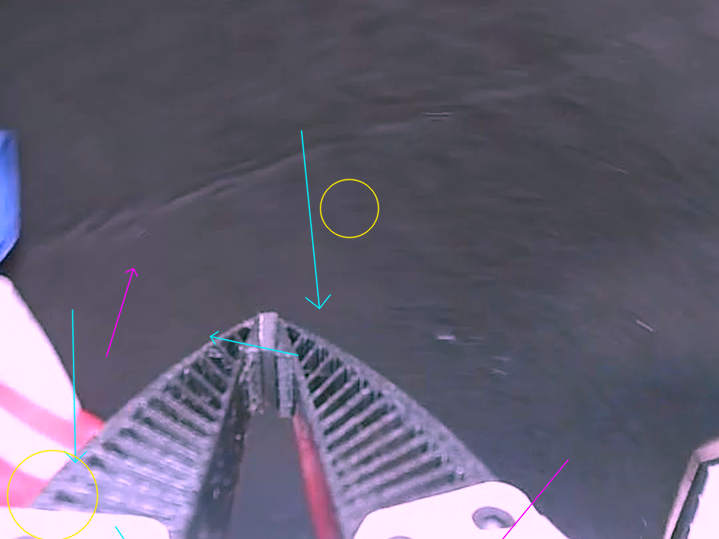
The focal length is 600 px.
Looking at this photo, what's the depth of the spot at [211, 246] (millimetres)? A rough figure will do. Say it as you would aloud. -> Two hundred ninety-three millimetres.
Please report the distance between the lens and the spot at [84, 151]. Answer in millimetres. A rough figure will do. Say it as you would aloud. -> Two hundred eighty-nine millimetres.
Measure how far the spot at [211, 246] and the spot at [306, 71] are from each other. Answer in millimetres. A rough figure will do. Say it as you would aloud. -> Ninety-seven millimetres.
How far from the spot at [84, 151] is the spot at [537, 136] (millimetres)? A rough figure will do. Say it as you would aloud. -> Two hundred nineteen millimetres.
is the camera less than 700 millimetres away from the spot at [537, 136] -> Yep.
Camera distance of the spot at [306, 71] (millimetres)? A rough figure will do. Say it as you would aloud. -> Two hundred eighty-nine millimetres.
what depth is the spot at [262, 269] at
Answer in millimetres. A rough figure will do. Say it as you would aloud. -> Two hundred ninety-four millimetres.
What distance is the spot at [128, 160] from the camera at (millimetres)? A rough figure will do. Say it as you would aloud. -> Two hundred ninety millimetres.
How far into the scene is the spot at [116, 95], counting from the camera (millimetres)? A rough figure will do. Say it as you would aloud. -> Two hundred eighty-eight millimetres.
